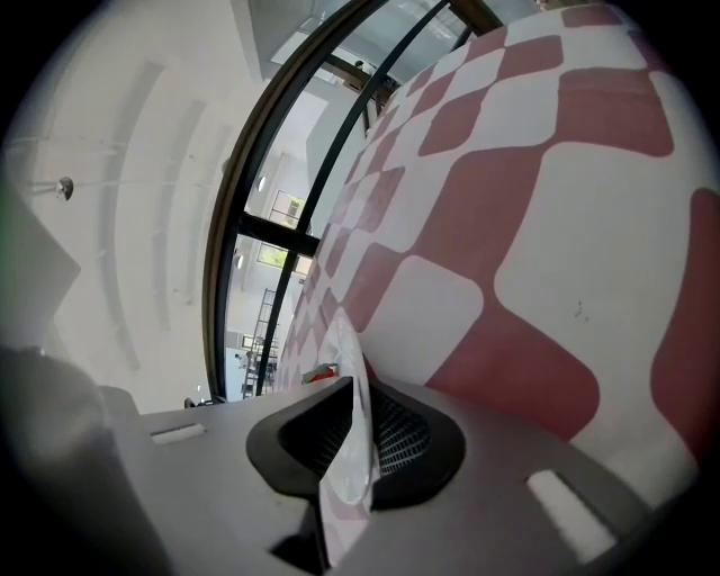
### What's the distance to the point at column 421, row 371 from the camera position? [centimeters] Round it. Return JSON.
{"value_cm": 9}

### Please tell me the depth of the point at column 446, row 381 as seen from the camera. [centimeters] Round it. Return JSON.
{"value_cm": 7}

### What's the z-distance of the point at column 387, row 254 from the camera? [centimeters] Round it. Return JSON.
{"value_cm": 14}

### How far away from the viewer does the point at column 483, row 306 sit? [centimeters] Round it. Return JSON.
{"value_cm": 7}

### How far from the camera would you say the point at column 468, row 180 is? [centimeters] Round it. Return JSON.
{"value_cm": 8}

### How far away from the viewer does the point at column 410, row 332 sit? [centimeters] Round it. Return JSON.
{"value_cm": 10}

